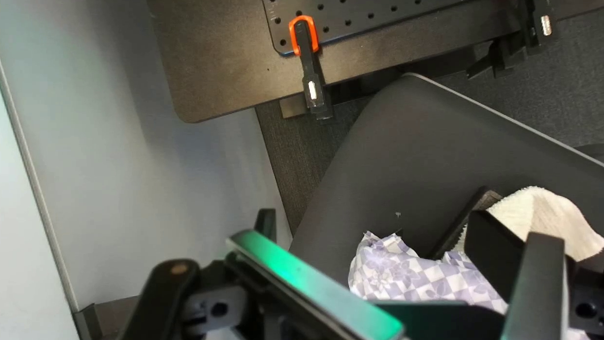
Which has the larger depth value, the point at (417, 50) or the point at (139, 146)?
a. the point at (417, 50)
b. the point at (139, 146)
Answer: b
I need to know which of the point at (291, 178) and the point at (411, 240) is farther from the camera.
a. the point at (291, 178)
b. the point at (411, 240)
Answer: a
whether the point at (230, 21) is farther from the viewer than the point at (243, 112)
a. No
b. Yes
Answer: a
depth of the point at (430, 95)
a. 10.5 centimeters
b. 27.3 centimeters
c. 44.0 centimeters
d. 16.9 centimeters
Answer: c
